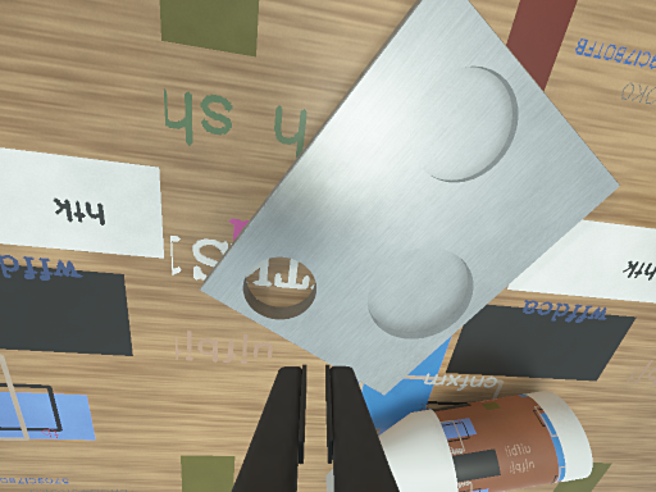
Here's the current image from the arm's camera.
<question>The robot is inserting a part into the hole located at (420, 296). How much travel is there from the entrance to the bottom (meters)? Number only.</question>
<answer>0.006</answer>
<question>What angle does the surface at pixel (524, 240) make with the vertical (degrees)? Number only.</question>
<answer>90</answer>
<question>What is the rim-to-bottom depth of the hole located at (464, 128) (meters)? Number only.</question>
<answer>0.004</answer>
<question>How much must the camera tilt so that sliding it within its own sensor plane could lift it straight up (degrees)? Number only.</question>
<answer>65</answer>
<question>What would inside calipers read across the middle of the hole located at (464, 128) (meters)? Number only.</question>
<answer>0.045</answer>
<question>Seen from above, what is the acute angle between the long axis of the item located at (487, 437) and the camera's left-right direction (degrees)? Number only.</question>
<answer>8</answer>
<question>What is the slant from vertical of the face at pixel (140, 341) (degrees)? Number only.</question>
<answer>90</answer>
